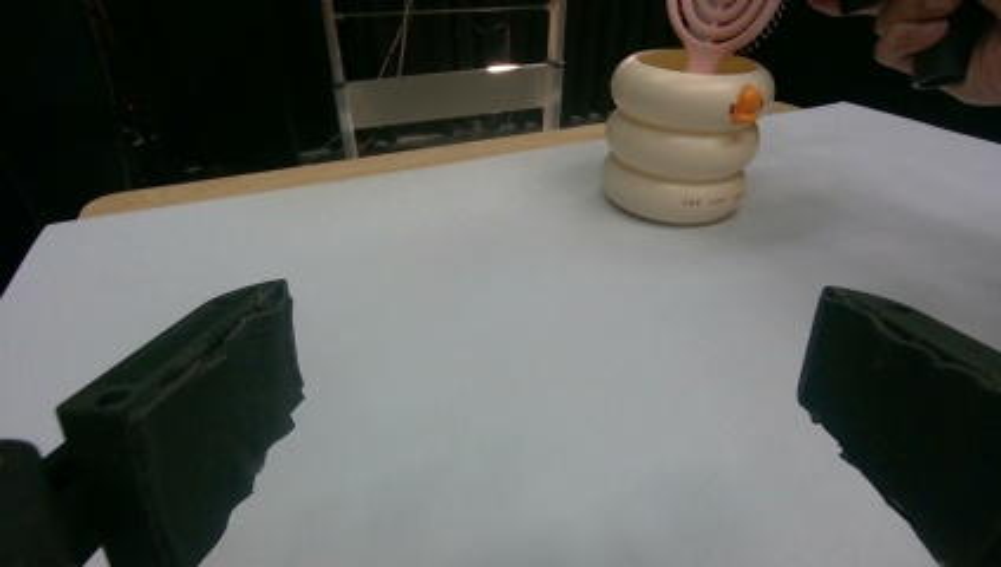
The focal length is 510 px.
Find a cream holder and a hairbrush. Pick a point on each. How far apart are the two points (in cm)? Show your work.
Cream holder: pixel (683, 135), depth ≈ 31.9 cm
Hairbrush: pixel (718, 24), depth ≈ 30.7 cm
Difference across the image ≈ 6.6 cm
Depth difference = 31.9 - 30.7 = 1.2 cm
Distance = sqrt(difference across the image^2 + depth difference^2) = sqrt(6.6^2 + 1.2^2) = 6.7 cm
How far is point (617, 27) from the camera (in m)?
2.04
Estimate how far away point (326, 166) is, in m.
0.49
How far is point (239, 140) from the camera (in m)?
1.66
